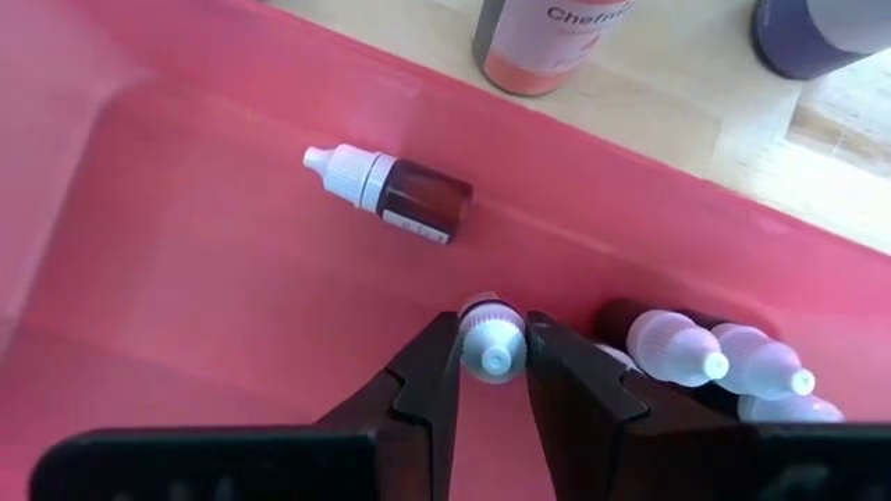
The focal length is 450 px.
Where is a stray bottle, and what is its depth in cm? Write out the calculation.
Location: (419, 199)
Opposite edges: (304, 154), (462, 217)
Size in the image = √((462 − 304)² + (217 − 154)²) = 170 px
Real size ≈ 4.9 cm
Depth = focal length × real size ÷ size in the image = 450 × 4.9 ÷ 170 = 13.0 cm
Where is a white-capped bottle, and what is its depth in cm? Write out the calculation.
Location: (769, 375)
Opposite edges: (757, 396), (768, 336)
Size in the image = √((768 − 757)² + (396 − 336)²) = 61 px
Real size ≈ 1.5 cm
Depth = focal length × real size ÷ size in the image = 450 × 1.5 ÷ 61 = 11.1 cm
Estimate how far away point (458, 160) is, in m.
0.143
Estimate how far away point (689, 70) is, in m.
0.149
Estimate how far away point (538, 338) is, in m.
0.090
